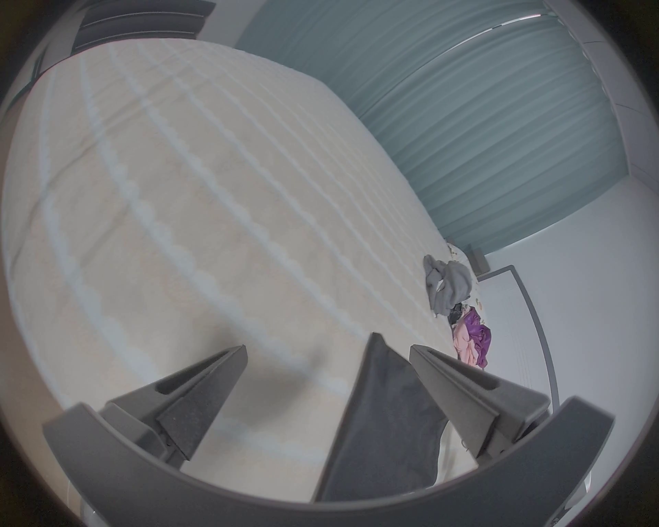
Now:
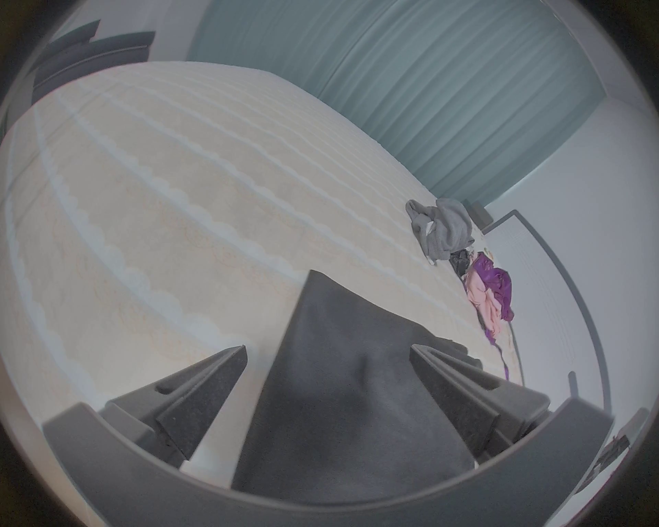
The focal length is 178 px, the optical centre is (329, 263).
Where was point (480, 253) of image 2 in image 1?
[471, 308]
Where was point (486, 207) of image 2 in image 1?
[486, 255]
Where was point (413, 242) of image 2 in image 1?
[425, 297]
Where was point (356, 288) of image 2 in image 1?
[392, 342]
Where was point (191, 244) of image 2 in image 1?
[312, 315]
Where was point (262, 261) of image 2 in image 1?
[350, 326]
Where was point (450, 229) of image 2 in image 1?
[455, 291]
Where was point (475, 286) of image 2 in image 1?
[461, 335]
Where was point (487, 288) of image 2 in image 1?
[470, 339]
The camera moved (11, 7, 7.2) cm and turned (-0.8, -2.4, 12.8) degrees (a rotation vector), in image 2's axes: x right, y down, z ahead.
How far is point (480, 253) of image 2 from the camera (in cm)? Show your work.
Match in image 1: (471, 308)
Lens distortion: too large to triangulate
Depth by eye ≈ 47.3 cm
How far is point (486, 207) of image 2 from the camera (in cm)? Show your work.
Match in image 1: (486, 255)
Lens distortion: too large to triangulate
Depth by eye ≈ 126.5 cm
